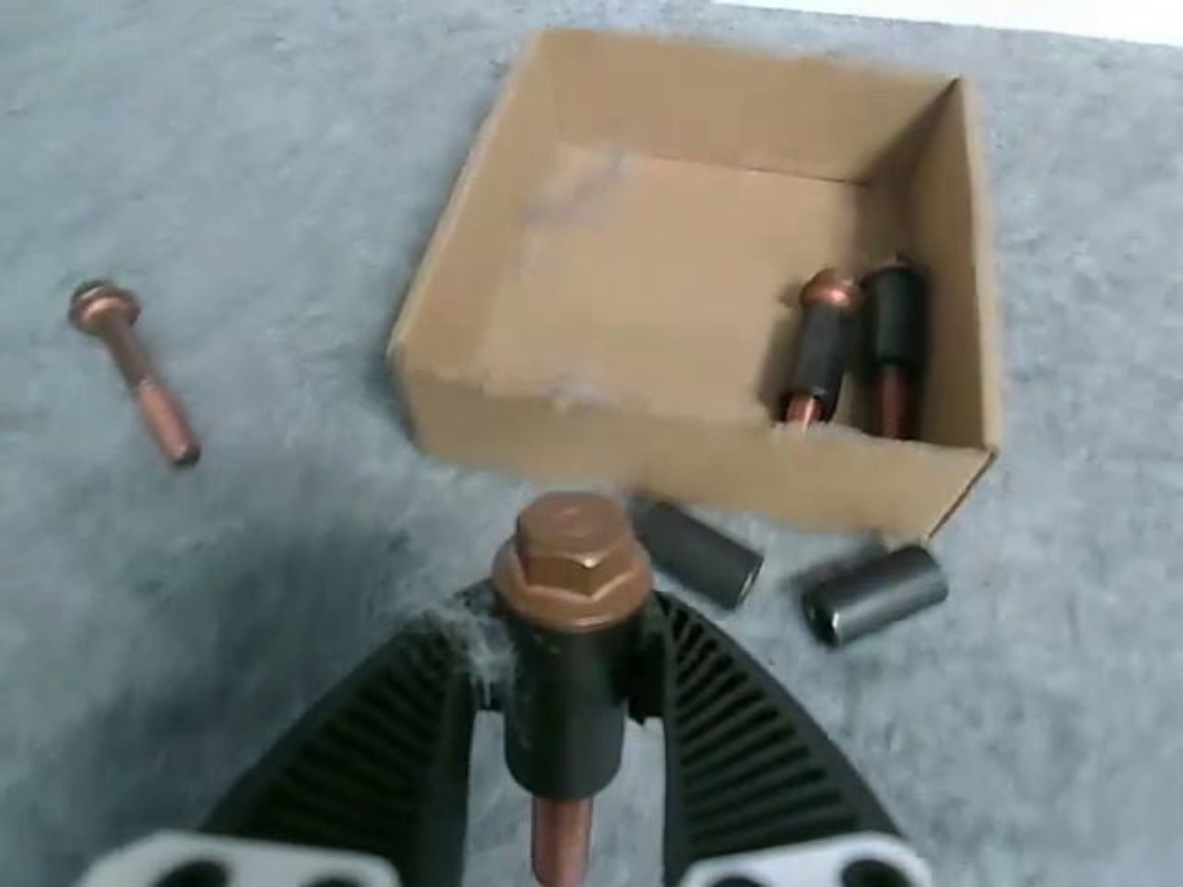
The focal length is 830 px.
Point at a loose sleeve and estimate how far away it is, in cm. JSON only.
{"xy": [694, 549], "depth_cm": 22.4}
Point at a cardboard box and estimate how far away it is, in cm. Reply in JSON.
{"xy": [609, 446], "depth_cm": 22.6}
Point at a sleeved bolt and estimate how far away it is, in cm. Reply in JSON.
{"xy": [566, 714], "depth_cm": 11.5}
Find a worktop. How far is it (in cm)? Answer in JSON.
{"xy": [239, 608], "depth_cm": 22.8}
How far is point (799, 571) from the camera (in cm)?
23.7
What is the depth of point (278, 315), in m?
0.288
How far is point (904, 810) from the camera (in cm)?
20.2
